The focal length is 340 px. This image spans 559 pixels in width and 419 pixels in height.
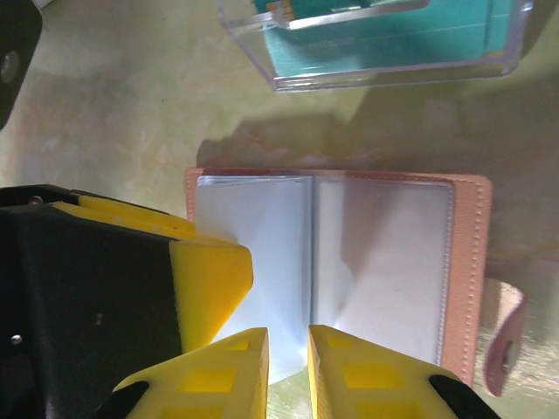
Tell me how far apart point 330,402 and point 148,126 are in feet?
0.693

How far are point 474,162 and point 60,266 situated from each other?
0.148 m

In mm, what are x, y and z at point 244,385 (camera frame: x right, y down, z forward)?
(-7, 33, 63)

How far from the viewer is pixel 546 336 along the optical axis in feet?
0.444

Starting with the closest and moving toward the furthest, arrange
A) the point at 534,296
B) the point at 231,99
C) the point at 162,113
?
the point at 534,296, the point at 231,99, the point at 162,113

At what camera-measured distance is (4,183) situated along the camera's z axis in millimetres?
322

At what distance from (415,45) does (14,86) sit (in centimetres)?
14.6

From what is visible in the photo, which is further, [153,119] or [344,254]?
[153,119]

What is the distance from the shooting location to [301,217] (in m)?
0.162

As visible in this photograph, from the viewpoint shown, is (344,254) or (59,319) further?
(344,254)

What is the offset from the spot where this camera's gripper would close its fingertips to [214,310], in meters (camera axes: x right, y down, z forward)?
(-0.022, -0.006, 0.010)

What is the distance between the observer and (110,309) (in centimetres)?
8.5

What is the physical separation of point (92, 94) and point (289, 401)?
0.813 feet

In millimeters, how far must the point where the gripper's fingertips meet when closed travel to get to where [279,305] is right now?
67

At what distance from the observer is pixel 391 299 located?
14.6cm

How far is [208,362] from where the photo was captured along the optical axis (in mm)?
72

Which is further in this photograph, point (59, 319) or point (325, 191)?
point (325, 191)

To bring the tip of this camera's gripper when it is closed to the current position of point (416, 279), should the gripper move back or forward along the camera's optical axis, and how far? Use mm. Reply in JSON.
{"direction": "forward", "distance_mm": 46}

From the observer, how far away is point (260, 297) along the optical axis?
151mm

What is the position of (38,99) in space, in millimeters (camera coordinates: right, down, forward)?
(-200, -91, 277)

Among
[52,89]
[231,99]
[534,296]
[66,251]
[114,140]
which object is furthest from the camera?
[52,89]

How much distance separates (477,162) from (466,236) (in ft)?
0.107

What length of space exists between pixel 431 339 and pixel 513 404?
4.9cm

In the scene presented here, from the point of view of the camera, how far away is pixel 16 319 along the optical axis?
0.264 ft

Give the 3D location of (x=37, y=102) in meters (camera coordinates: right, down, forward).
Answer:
(-0.203, -0.089, 0.279)

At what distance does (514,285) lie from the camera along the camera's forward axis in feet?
0.452

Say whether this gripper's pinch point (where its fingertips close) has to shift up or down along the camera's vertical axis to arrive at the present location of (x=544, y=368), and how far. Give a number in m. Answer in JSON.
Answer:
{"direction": "down", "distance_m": 0.028}
